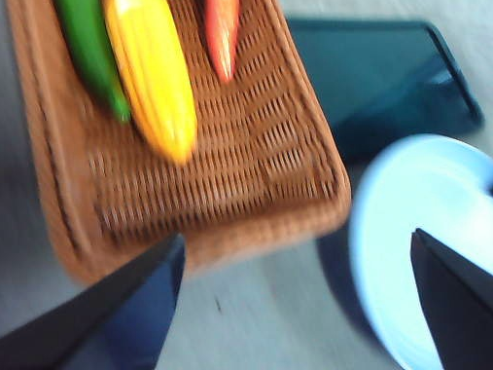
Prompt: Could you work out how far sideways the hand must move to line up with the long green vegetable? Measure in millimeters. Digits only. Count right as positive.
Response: -153

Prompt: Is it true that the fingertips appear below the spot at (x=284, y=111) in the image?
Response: yes

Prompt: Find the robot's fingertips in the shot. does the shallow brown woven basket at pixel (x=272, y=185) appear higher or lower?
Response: higher

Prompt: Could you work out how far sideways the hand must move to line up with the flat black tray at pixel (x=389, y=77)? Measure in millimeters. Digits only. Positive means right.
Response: 104

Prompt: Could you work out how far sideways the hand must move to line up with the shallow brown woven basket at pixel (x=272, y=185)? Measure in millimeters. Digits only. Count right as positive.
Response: -22

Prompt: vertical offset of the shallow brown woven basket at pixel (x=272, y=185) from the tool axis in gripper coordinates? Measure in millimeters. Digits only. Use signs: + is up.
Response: -91

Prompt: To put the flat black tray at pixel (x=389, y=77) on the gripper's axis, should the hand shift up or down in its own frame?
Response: down

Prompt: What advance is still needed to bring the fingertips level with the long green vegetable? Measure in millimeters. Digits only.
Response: 220

